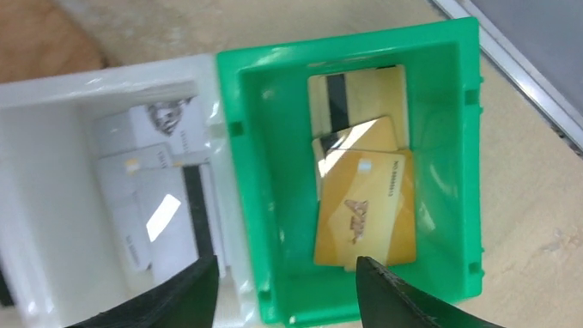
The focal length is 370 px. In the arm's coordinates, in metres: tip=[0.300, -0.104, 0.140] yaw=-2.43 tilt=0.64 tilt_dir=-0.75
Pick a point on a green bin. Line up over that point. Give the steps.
Green bin: pixel (306, 291)
Where the gripper would land: (301, 210)
Gap right in the image ≈ 0.004 m
Gap up in the image ≈ -0.055 m
Image right, in the arm's axes = (cos(yaw), sin(yaw)) = (cos(-2.43), sin(-2.43)) = (-0.757, -0.653)
Image up, in the arm's axes = (-sin(yaw), cos(yaw)) = (0.653, -0.757)
Move = gap right × image right + gap up × image up = 0.004 × (-0.757, -0.653) + (-0.055) × (0.653, -0.757) = (-0.039, 0.039) m
Goal = tip + move = (0.300, -0.104) + (-0.039, 0.039) = (0.261, -0.065) m
Distance to move = √((-0.039)² + 0.039²) = 0.055 m
Lined up before the move (within 0.02 m)? 0.055 ≥ 0.02, so no
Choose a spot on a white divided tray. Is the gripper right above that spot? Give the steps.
White divided tray: pixel (18, 124)
Where the gripper would land: (301, 210)
Gap right in the image ≈ -0.143 m
Gap up in the image ≈ 0.057 m
Image right, in the arm's axes = (cos(yaw), sin(yaw)) = (cos(-2.43), sin(-2.43)) = (-0.757, -0.653)
Image up, in the arm's axes = (-sin(yaw), cos(yaw)) = (0.653, -0.757)
Move = gap right × image right + gap up × image up = -0.143 × (-0.757, -0.653) + 0.057 × (0.653, -0.757) = (0.145, 0.050) m
Goal = tip + move = (0.300, -0.104) + (0.145, 0.050) = (0.445, -0.054) m
Distance to move = √(0.145² + 0.050²) = 0.153 m
Lined up (within 0.02 m)? 0.153 ≥ 0.02, so no
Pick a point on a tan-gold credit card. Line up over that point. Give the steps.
Tan-gold credit card: pixel (361, 175)
Where the gripper would land: (301, 210)
Gap right in the image ≈ 0.041 m
Gap up in the image ≈ 0.026 m
Image right, in the arm's axes = (cos(yaw), sin(yaw)) = (cos(-2.43), sin(-2.43)) = (-0.757, -0.653)
Image up, in the arm's axes = (-sin(yaw), cos(yaw)) = (0.653, -0.757)
Move = gap right × image right + gap up × image up = 0.041 × (-0.757, -0.653) + 0.026 × (0.653, -0.757) = (-0.014, -0.046) m
Goal = tip + move = (0.300, -0.104) + (-0.014, -0.046) = (0.286, -0.150) m
Distance to move = √((-0.014)² + (-0.046)²) = 0.048 m
Lined up before the move (within 0.02 m)? 0.048 ≥ 0.02, so no
